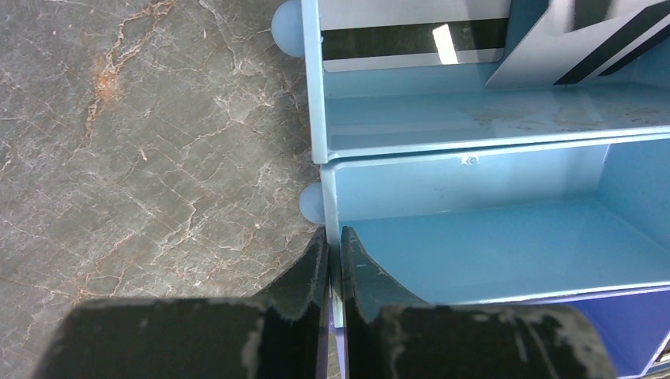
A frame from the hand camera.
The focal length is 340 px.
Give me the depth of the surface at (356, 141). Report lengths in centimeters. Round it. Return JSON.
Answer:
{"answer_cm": 11}
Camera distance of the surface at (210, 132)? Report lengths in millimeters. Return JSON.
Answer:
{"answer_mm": 175}
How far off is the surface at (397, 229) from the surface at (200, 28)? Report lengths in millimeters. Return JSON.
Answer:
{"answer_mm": 140}
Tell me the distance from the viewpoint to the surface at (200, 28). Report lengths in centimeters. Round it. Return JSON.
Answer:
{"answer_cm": 15}
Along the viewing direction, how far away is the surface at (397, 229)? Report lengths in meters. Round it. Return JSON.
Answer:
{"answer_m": 0.19}
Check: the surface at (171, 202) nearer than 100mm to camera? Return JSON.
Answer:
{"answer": false}
